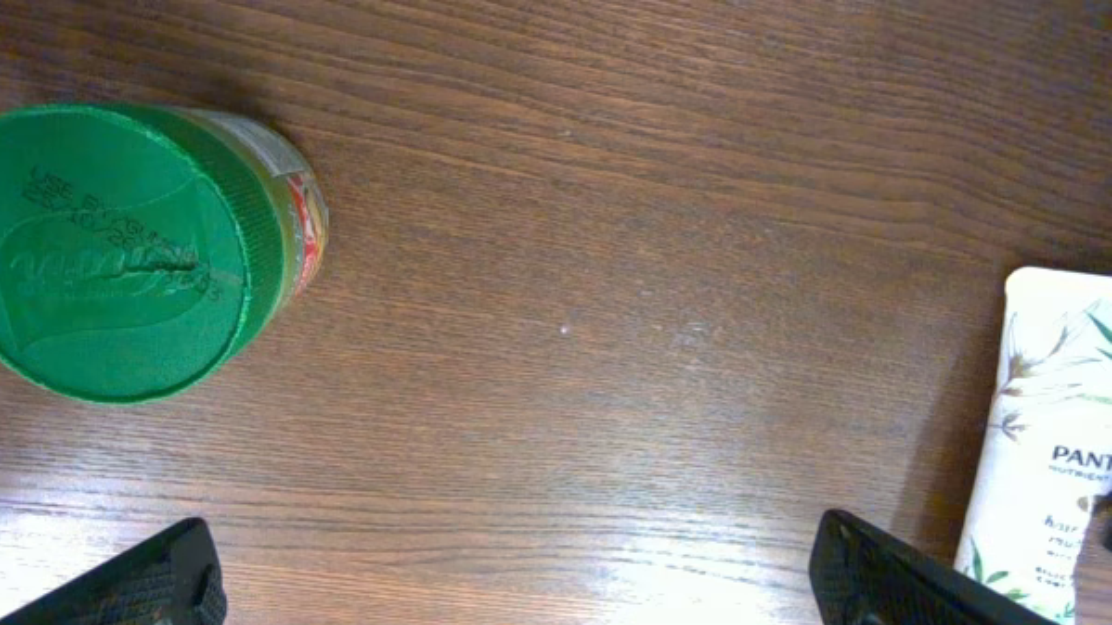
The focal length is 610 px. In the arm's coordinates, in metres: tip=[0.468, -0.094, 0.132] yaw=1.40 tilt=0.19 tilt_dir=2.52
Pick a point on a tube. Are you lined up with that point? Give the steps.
Tube: pixel (1044, 473)
Spot straight below the gripper: (487, 320)
Error right in the picture ≈ 0.218 m
Error up in the picture ≈ -0.058 m
Picture right, in the arm's axes = (cos(yaw), sin(yaw)) = (cos(1.40), sin(1.40)) = (0.170, 0.985)
Picture up, in the arm's axes = (-sin(yaw), cos(yaw)) = (-0.985, 0.170)
Move = error right · picture right + error up · picture up = 0.218 · (0.170, 0.985) + (-0.058) · (-0.985, 0.170) = (0.094, 0.205) m
Target = tip + move = (0.468, -0.094) + (0.094, 0.205) = (0.562, 0.111) m
Distance to move = √(0.094² + 0.205²) = 0.226 m
Lined up (within 0.02 m)? 0.226 ≥ 0.02, so no
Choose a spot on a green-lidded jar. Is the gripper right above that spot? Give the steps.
Green-lidded jar: pixel (129, 223)
Spot straight below the gripper: (487, 320)
Error right in the picture ≈ -0.079 m
Error up in the picture ≈ 0.045 m
Picture right, in the arm's axes = (cos(yaw), sin(yaw)) = (cos(1.40), sin(1.40)) = (0.170, 0.985)
Picture up, in the arm's axes = (-sin(yaw), cos(yaw)) = (-0.985, 0.170)
Move = error right · picture right + error up · picture up = -0.079 · (0.170, 0.985) + 0.045 · (-0.985, 0.170) = (-0.058, -0.070) m
Target = tip + move = (0.468, -0.094) + (-0.058, -0.070) = (0.410, -0.164) m
Distance to move = √((-0.058)² + (-0.070)²) = 0.091 m
Lined up (within 0.02 m)? 0.091 ≥ 0.02, so no
